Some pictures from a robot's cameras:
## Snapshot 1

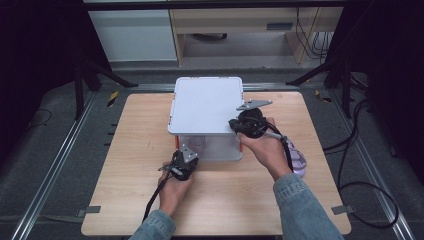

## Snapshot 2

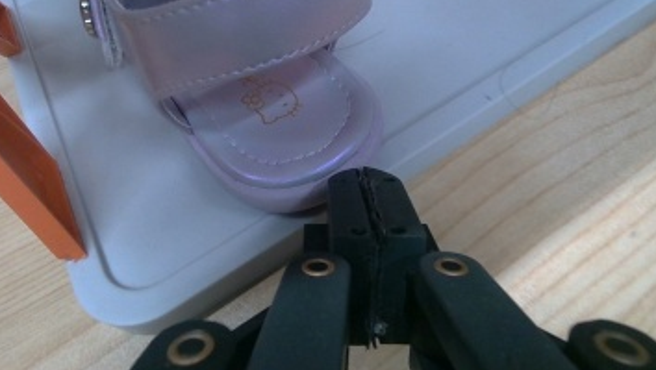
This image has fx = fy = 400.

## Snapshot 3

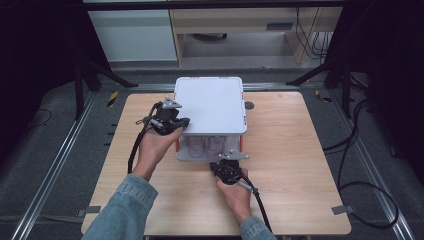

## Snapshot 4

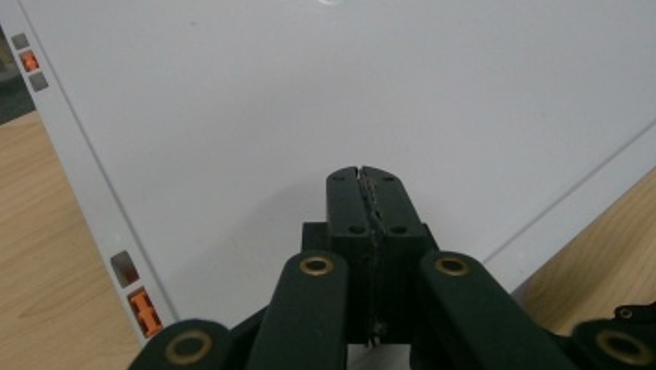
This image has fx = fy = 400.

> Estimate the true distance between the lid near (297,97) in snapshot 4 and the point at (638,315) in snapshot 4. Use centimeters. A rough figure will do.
21 centimeters
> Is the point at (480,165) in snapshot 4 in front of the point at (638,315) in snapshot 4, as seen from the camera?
yes
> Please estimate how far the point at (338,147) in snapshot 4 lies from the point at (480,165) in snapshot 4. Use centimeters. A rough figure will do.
4 centimeters
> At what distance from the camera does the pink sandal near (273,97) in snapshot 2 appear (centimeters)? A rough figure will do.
10 centimeters
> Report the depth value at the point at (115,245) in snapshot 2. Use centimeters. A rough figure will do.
12 centimeters
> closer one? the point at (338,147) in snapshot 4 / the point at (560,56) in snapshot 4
the point at (338,147) in snapshot 4
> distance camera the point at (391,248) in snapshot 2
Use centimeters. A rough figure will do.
7 centimeters
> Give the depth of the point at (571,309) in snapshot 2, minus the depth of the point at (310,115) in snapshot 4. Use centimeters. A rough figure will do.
-3 centimeters
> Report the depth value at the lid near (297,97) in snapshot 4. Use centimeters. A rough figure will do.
14 centimeters
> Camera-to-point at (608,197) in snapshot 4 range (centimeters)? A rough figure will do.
12 centimeters
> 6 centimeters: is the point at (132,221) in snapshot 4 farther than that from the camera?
yes
